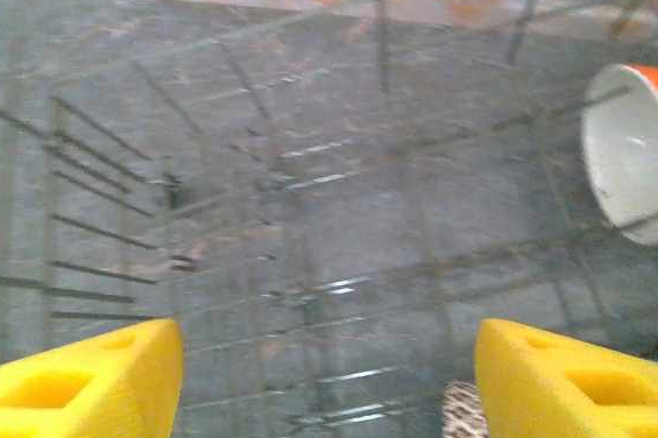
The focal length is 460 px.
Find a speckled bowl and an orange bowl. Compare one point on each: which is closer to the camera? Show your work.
Speckled bowl: pixel (461, 422), depth: about 24.3 cm
Orange bowl: pixel (637, 156), depth: about 31.8 cm
Depths: 24.3 < 31.8
Answer: speckled bowl
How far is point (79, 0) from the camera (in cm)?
56.1
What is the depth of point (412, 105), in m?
0.441
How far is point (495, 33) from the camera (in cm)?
45.4
